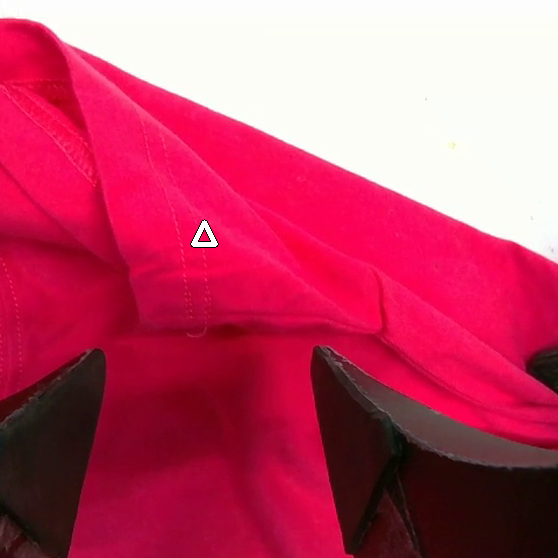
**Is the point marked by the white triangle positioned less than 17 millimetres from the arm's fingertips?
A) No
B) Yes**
A

